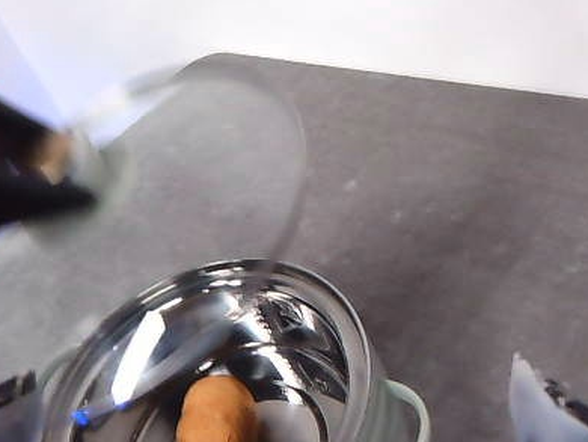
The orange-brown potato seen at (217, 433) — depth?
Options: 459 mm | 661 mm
459 mm
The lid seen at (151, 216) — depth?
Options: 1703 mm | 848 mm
848 mm
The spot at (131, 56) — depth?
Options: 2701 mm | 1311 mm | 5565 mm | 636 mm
1311 mm
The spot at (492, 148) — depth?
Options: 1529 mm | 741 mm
741 mm
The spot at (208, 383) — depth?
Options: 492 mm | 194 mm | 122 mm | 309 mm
492 mm
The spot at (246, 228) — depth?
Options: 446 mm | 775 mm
775 mm
